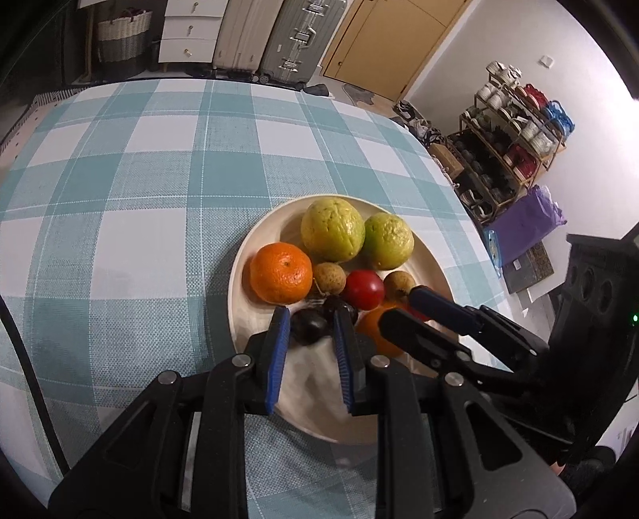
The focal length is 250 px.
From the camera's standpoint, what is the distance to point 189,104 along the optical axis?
0.25 m

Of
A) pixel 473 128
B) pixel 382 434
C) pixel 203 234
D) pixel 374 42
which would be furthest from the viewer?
pixel 374 42

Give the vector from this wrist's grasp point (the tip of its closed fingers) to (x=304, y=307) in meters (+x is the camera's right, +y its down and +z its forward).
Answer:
(-0.006, 0.006, 0.042)

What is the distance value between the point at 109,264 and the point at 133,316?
45 mm

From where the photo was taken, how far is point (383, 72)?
179.0cm

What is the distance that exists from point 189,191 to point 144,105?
178 millimetres

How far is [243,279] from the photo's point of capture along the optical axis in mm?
151

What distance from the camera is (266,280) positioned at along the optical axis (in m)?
0.14

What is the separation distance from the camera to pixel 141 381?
10.6 cm

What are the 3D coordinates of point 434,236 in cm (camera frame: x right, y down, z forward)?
(15.4, -1.7, 28.7)

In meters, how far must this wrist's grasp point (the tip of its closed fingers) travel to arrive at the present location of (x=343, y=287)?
0.05

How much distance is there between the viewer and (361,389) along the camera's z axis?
2.80 inches

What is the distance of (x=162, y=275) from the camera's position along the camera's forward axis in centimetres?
14.5

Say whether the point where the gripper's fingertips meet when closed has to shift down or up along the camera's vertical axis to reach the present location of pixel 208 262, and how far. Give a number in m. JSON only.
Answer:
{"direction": "up", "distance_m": 0.026}

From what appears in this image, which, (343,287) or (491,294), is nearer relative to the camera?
(343,287)

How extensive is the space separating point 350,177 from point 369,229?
0.378 feet

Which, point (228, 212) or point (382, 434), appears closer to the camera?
point (382, 434)

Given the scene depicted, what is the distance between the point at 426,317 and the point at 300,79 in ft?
5.30

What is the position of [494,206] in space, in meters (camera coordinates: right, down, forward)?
(1.137, -0.273, 1.225)

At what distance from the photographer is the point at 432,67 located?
170.6cm

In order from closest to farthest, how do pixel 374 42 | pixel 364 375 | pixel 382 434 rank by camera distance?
pixel 382 434 < pixel 364 375 < pixel 374 42

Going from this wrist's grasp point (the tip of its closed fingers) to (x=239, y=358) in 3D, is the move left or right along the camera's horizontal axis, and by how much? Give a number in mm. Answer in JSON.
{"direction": "left", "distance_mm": 27}

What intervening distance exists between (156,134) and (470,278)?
417 mm

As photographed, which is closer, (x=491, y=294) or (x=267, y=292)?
(x=267, y=292)

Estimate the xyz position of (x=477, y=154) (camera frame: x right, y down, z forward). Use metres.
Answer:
(1.128, -0.656, 1.325)

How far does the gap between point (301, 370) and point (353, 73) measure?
92.48 inches

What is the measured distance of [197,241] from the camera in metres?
0.17
